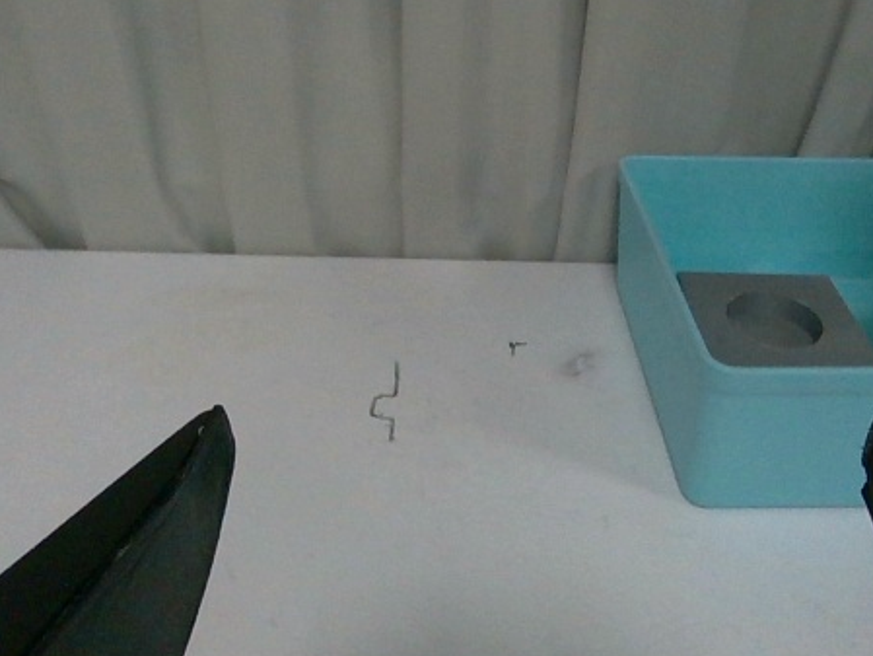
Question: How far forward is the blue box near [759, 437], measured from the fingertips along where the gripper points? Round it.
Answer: Roughly 21 centimetres ahead of the tips.

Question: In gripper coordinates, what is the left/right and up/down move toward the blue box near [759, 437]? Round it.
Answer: Move the gripper 14 centimetres right and 20 centimetres down.

